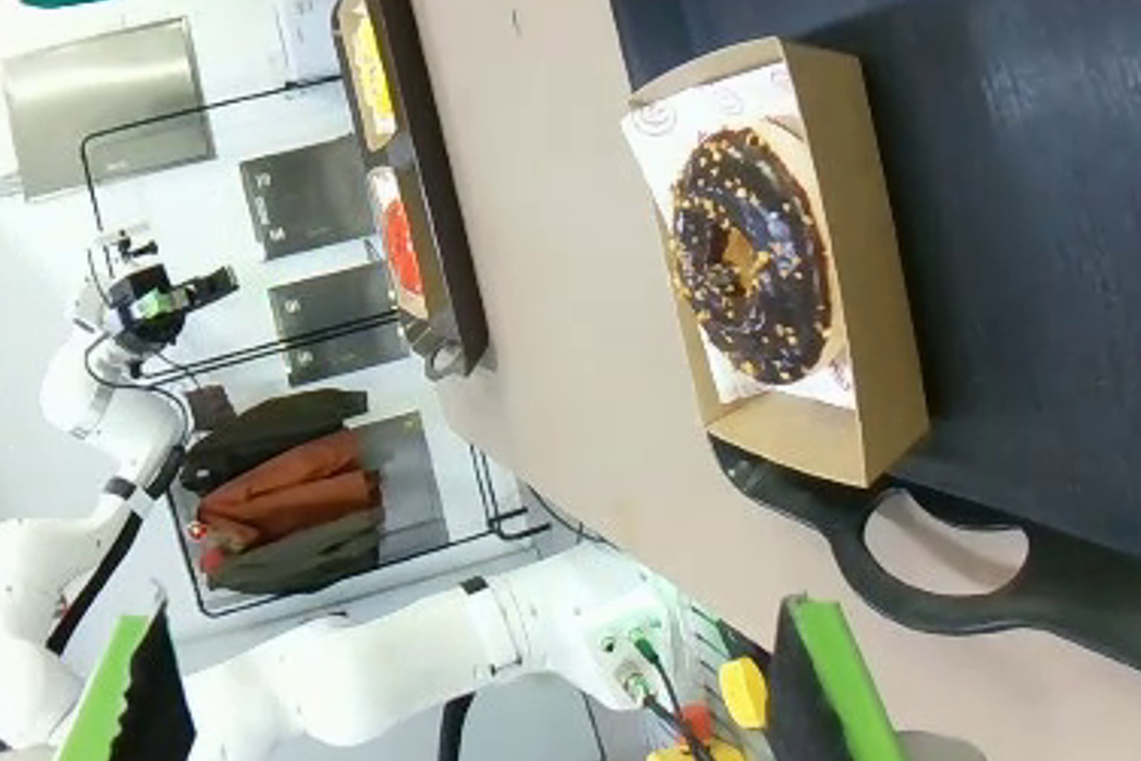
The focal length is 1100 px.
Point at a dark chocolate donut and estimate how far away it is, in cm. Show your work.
Location: (748, 247)
Edges: (707, 140), (794, 379)
Apparent span = √((794 − 707)² + (379 − 140)²) = 254 px
Real span ≈ 9.0 cm
Depth = focal length × real span ÷ apparent span = 1100 × 9.0 ÷ 254 = 39.0 cm
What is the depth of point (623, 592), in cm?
107.8
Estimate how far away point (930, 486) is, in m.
0.353
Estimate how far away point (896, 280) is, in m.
0.334
